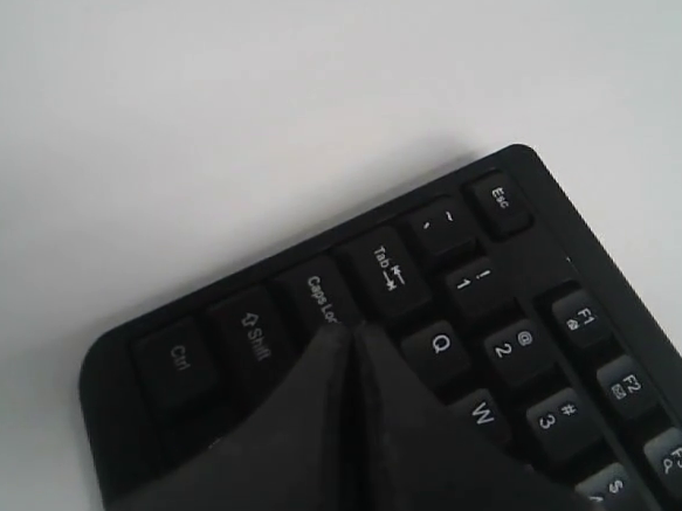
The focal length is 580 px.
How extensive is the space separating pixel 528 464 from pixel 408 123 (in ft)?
0.366

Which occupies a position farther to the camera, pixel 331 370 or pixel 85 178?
pixel 85 178

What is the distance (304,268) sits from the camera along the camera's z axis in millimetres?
152

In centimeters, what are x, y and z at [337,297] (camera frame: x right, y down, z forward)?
(-0.1, 1.1, 14.9)

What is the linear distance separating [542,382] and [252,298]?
0.075 metres

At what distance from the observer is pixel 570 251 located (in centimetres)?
15.7

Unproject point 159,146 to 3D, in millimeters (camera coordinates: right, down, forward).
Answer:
(-58, -35, 185)

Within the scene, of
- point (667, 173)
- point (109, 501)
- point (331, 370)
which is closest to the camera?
point (331, 370)

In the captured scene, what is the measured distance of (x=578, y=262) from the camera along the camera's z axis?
15.6 cm

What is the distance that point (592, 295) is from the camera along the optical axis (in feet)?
0.499

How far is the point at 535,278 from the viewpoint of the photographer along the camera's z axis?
0.154 metres

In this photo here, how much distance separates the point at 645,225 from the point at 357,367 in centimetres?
13.2

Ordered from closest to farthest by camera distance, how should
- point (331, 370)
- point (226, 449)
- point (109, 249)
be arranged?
point (226, 449) < point (331, 370) < point (109, 249)

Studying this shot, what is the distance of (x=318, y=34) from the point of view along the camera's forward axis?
20.6 centimetres

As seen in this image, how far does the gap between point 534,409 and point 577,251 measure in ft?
0.149

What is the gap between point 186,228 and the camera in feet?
0.577

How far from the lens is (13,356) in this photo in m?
0.160

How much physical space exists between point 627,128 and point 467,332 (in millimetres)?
104

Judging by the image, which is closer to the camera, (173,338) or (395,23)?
(173,338)

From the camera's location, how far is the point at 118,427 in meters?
0.141

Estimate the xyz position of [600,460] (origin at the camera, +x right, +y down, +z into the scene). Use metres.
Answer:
(0.061, 0.048, 0.138)

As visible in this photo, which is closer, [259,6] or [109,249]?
[109,249]

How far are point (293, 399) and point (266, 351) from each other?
6.0 centimetres
